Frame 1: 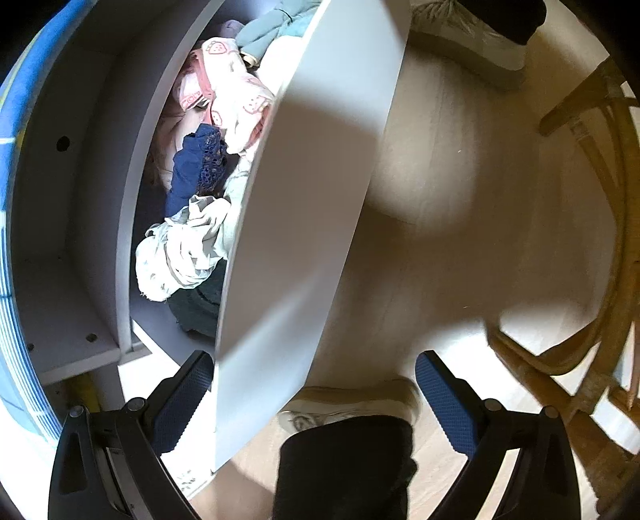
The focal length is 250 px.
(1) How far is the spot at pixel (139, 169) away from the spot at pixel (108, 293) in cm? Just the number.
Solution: 15.2
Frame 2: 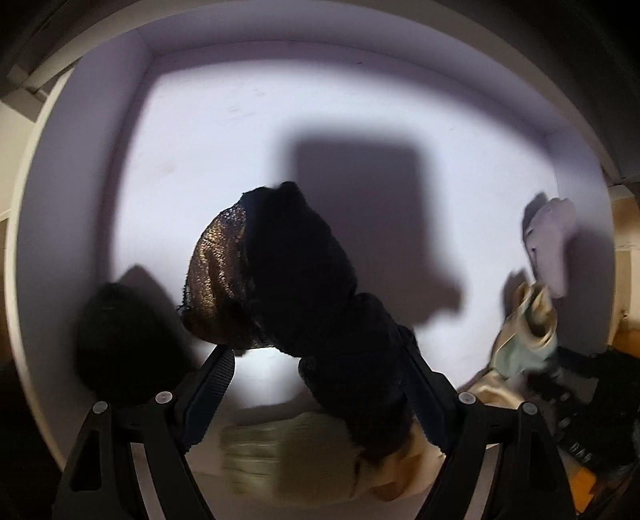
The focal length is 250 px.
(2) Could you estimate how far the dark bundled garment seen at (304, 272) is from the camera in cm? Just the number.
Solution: 9.9
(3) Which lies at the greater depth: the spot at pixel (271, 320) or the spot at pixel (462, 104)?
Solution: spot at pixel (462, 104)
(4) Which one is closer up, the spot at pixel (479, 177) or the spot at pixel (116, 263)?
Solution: spot at pixel (116, 263)
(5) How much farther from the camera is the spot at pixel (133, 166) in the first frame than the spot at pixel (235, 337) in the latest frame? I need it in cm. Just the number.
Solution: 6.7
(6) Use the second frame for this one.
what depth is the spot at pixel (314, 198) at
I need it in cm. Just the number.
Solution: 13.9
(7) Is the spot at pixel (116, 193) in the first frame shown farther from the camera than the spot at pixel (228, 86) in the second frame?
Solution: Yes.
